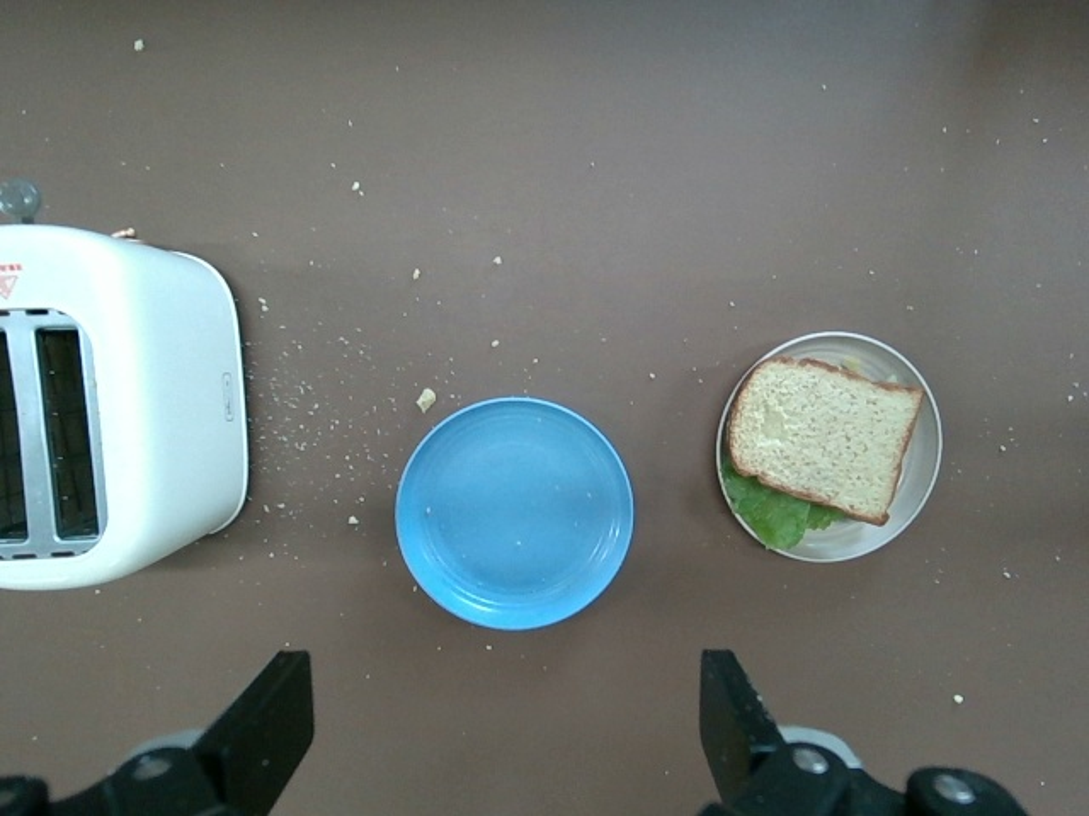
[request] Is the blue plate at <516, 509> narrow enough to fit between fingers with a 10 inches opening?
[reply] Yes.
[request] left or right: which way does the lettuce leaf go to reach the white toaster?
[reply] left
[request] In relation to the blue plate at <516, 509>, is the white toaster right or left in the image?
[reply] left
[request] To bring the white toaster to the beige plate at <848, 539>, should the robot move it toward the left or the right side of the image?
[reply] right
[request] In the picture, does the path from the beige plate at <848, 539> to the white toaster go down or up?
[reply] up
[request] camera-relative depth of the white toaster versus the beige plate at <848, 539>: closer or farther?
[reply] closer
